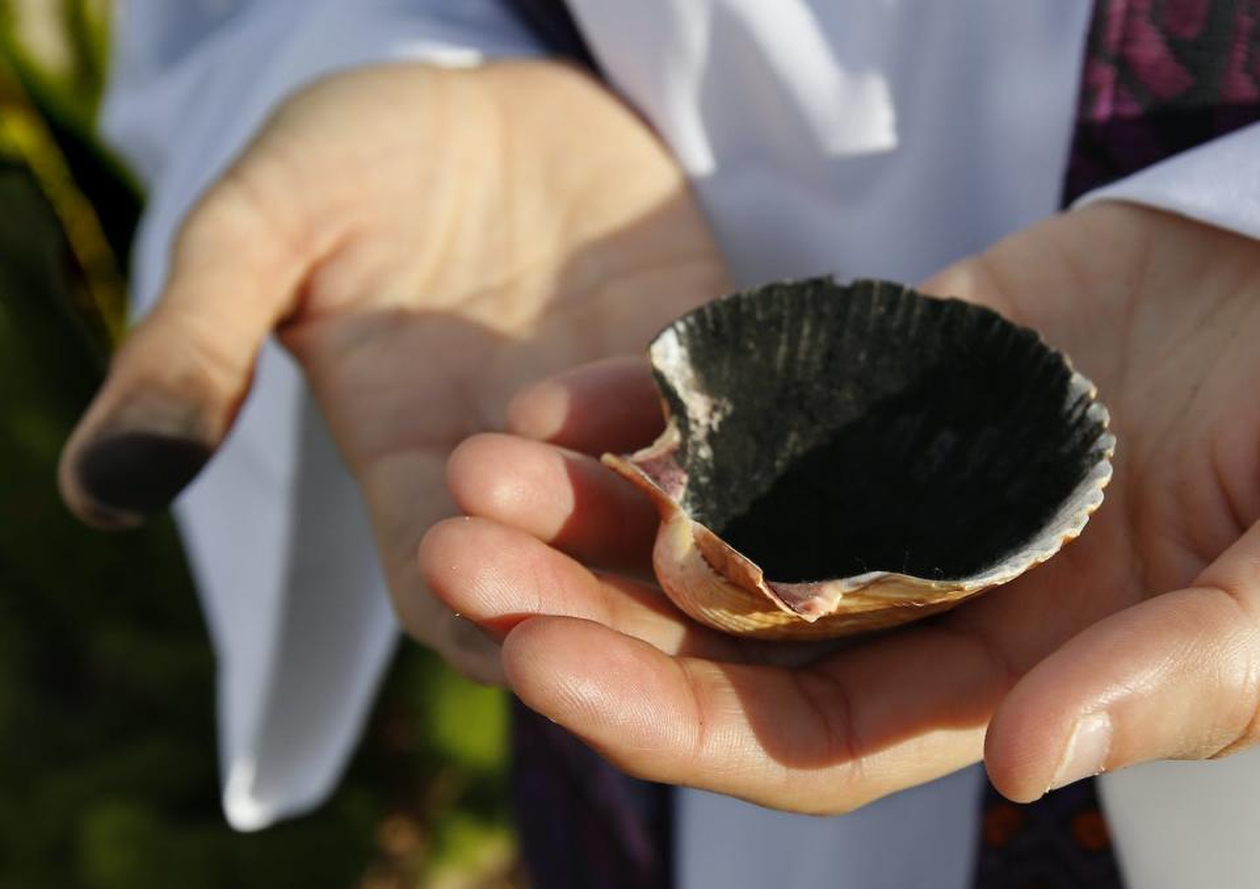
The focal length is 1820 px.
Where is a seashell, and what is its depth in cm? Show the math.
Position in the image: (860, 456)
Edge pixels: (608, 464), (1112, 436)
Apparent size = √((1112 − 608)² + (464 − 436)²) = 505 px
Physical size ≈ 7.8 cm
Depth = focal length × physical size ÷ apparent size = 1820 × 7.8 ÷ 505 = 28.1 cm
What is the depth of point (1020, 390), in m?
0.272
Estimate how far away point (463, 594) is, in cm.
23.7
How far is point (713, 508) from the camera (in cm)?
28.4
